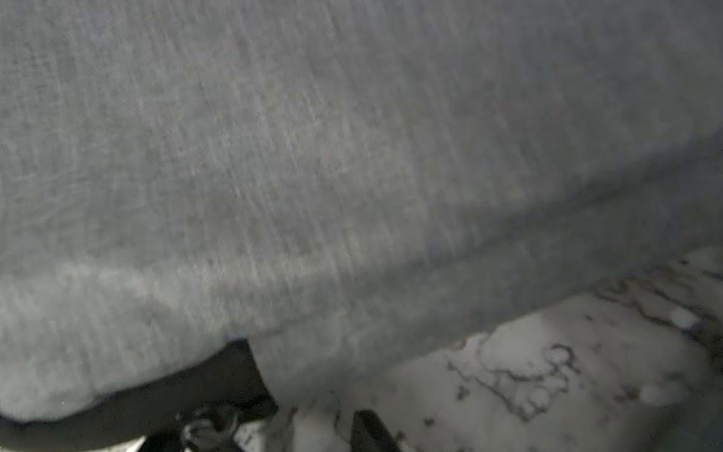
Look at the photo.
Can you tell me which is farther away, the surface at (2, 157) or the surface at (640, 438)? The surface at (640, 438)
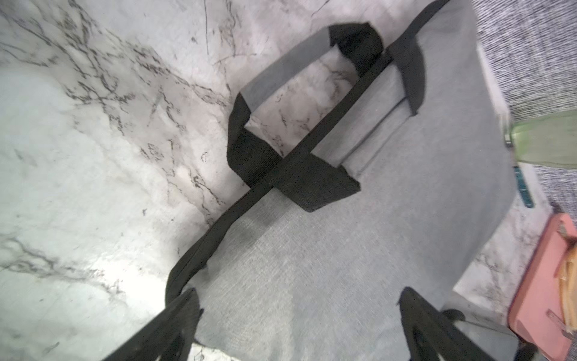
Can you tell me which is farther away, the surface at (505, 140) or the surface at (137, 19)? The surface at (505, 140)
